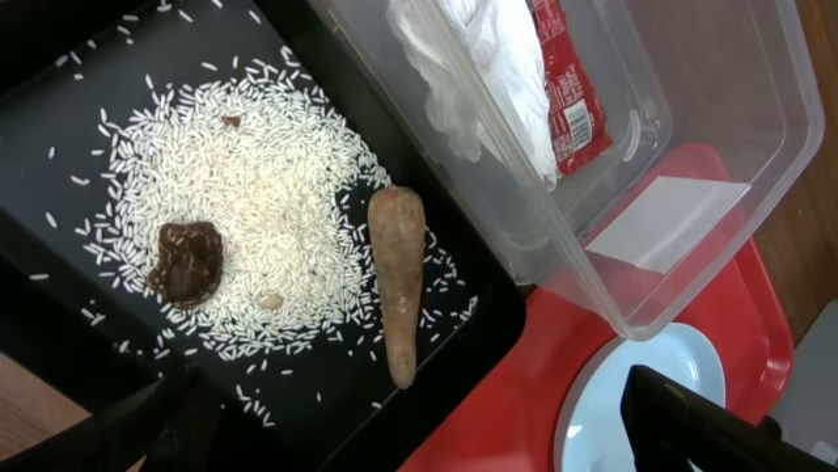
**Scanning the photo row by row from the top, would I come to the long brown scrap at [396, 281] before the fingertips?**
Yes

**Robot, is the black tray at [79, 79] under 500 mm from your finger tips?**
Yes

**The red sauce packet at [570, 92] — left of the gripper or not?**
No

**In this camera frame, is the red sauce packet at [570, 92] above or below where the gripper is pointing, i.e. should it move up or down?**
up

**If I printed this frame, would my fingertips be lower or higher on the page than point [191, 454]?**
Higher

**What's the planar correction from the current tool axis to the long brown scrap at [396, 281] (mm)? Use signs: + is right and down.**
(-13, 55)

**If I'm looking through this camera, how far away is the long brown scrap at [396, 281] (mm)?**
239

